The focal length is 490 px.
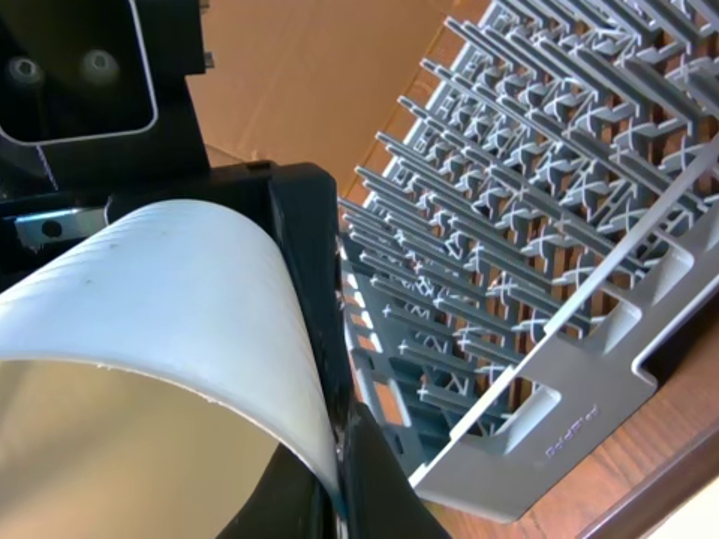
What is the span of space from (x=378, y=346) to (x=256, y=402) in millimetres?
414

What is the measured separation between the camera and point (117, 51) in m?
0.123

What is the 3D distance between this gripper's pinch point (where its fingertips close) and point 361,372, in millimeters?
357

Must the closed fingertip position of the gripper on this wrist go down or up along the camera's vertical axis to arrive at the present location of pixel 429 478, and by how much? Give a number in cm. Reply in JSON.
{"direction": "down", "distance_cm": 10.6}

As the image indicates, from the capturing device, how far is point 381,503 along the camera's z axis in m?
0.063

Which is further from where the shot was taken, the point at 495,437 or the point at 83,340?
the point at 495,437

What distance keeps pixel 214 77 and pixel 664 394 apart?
2.283ft

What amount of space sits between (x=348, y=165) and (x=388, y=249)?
0.295m

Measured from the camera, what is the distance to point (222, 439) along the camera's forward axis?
125mm

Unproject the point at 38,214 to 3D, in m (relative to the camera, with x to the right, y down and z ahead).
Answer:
(-0.102, -0.017, 0.146)

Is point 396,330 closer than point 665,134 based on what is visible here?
No

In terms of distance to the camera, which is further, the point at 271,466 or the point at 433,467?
the point at 433,467

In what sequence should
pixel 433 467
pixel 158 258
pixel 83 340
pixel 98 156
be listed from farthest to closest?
pixel 433 467 > pixel 98 156 > pixel 158 258 > pixel 83 340

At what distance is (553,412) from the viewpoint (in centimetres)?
31.9

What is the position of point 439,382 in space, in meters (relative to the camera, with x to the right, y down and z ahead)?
(0.073, 0.104, 0.456)

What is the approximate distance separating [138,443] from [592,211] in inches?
15.15

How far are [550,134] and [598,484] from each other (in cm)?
29.6

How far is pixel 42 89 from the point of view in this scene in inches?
4.90

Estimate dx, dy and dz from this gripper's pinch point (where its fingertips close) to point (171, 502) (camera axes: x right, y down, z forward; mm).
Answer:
(-41, 25, 25)

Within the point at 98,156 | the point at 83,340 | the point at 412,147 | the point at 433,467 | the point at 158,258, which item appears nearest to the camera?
the point at 83,340

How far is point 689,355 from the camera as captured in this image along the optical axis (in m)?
0.317

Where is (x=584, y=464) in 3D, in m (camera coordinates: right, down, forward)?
(0.155, 0.136, 0.347)

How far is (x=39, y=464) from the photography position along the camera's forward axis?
0.107 meters

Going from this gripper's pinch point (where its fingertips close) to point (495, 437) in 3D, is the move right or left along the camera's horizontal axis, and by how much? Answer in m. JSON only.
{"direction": "right", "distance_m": 0.098}

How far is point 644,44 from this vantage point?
41.8 cm

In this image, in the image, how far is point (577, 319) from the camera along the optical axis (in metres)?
0.298

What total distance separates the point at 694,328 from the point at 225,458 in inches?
12.42
